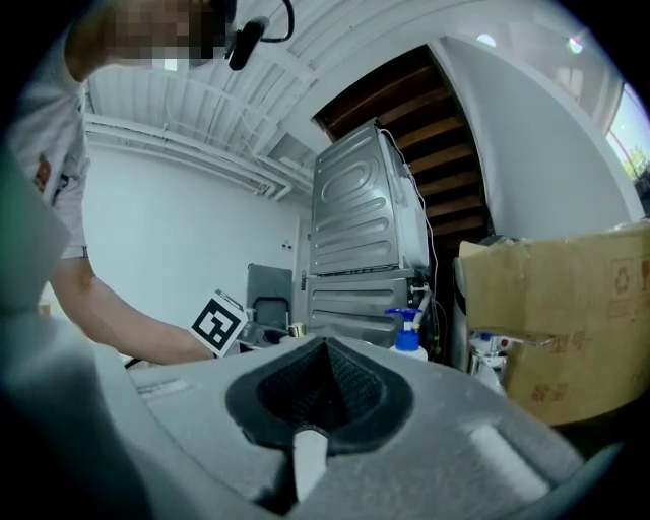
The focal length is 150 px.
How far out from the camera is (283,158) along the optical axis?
163.1 cm

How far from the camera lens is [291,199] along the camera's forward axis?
2.664 meters

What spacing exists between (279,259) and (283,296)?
605mm

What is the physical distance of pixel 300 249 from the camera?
2627 mm

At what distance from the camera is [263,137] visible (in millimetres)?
1303

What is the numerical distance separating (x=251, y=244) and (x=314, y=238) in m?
1.595

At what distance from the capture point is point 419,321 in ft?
1.453

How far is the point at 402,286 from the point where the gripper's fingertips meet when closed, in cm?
45.4

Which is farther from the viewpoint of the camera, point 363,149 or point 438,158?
point 438,158

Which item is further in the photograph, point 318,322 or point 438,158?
point 438,158

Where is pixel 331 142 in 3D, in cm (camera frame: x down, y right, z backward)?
(-129.2, 5.5, -145.2)

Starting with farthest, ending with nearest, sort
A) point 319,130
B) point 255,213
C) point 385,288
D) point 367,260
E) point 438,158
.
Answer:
point 255,213 > point 319,130 > point 438,158 > point 367,260 > point 385,288

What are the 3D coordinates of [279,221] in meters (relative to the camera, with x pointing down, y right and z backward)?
(-0.625, -0.771, -2.429)

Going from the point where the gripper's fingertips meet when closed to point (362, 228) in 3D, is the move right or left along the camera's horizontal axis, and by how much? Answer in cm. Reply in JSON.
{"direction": "right", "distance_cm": 15.6}

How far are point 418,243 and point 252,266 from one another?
1.807 m

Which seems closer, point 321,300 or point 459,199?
point 321,300

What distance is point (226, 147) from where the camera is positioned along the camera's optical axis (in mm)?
1617

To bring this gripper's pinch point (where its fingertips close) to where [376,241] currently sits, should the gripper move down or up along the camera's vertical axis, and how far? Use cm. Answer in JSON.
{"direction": "up", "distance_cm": 12.5}

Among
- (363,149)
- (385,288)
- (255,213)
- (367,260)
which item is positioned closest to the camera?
(385,288)

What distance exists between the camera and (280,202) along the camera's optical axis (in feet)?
8.157

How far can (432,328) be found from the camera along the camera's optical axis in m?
0.618

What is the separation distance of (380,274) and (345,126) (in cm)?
162.5

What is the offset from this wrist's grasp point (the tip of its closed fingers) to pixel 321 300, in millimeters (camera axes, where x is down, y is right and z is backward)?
(142, -18, -621)

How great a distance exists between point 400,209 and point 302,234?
2.275 metres

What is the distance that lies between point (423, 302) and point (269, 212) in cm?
240.4

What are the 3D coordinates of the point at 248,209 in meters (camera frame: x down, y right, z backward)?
(-0.746, -1.164, -2.080)

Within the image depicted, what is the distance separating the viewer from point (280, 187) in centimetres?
216.4
